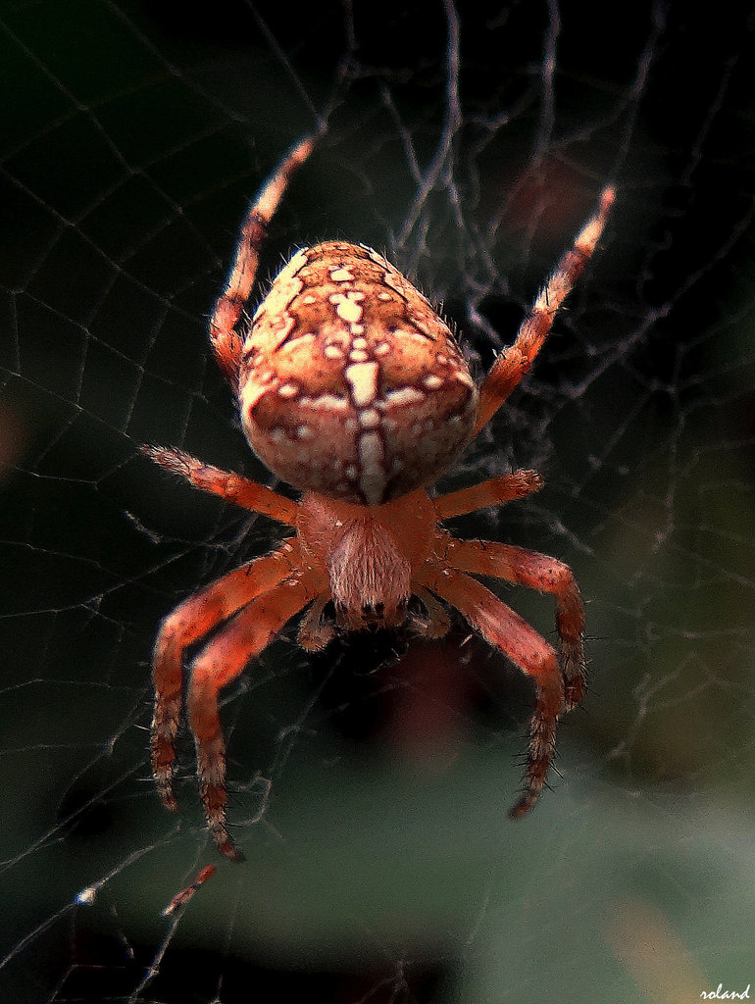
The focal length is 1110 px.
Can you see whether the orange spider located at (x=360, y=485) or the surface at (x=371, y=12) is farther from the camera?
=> The surface at (x=371, y=12)
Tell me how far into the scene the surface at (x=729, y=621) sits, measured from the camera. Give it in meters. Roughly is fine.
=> 0.06 m
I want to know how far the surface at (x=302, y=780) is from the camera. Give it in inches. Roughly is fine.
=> 2 in
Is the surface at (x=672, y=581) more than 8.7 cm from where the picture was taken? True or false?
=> False
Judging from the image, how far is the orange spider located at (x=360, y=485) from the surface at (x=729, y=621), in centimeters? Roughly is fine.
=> 3 cm
